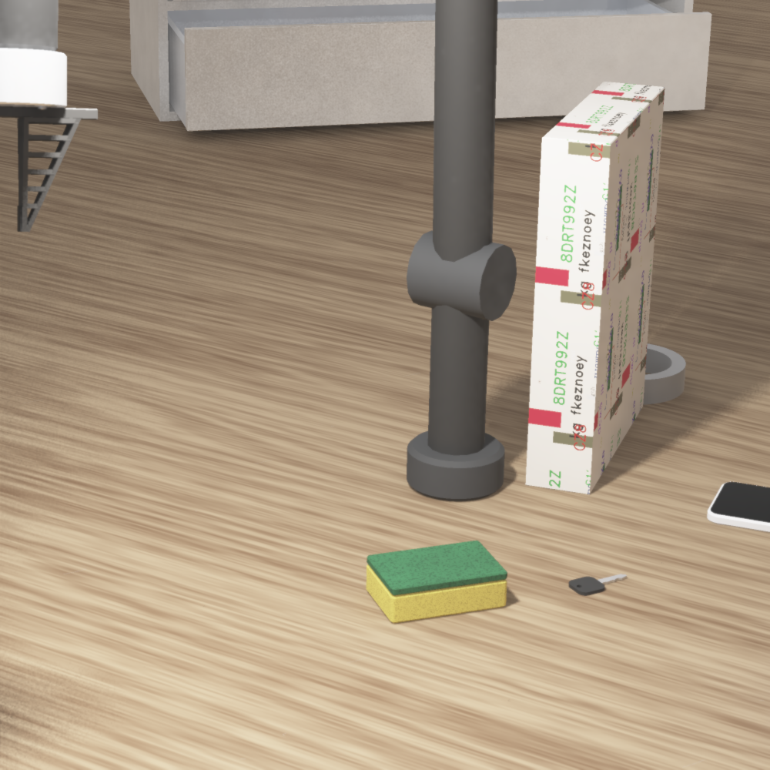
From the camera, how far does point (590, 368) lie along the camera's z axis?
5.455 ft

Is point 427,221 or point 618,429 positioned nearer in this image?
point 618,429

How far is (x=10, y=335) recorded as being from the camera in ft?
6.658

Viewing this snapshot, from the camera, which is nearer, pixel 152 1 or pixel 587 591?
pixel 587 591

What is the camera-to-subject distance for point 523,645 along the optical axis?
57.43 inches

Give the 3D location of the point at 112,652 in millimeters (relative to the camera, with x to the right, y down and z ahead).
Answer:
(-187, 184, 1438)

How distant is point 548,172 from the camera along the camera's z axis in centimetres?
161.9

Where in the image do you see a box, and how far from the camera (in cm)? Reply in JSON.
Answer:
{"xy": [593, 282], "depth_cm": 163.8}

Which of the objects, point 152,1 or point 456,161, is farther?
point 152,1

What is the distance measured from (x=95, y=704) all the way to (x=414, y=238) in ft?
3.522

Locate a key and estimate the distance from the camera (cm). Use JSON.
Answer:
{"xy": [592, 584], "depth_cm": 154.3}

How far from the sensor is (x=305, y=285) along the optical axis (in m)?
2.190

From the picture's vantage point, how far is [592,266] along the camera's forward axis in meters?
1.633

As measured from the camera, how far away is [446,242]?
1622 millimetres

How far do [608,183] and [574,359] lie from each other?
0.147m

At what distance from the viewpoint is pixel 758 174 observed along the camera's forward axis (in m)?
2.636

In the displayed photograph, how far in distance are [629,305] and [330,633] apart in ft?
1.467

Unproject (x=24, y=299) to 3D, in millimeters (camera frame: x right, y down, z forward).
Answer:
(-368, -87, 2131)

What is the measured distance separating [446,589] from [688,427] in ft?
1.411
